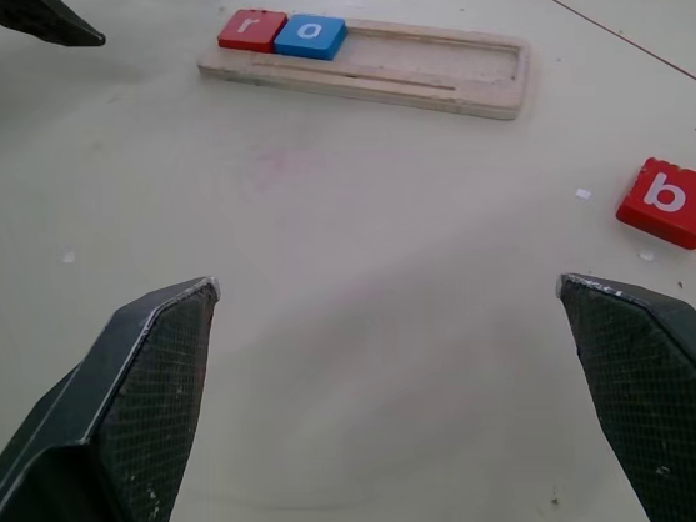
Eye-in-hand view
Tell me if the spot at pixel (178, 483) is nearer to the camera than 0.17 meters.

yes

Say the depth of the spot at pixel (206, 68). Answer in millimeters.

260 millimeters

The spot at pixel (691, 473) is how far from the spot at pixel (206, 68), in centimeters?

26.4 centimeters

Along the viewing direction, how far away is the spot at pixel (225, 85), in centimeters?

26.1 centimeters

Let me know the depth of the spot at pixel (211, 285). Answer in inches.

4.0 inches

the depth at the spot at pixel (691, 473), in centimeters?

6.4 centimeters

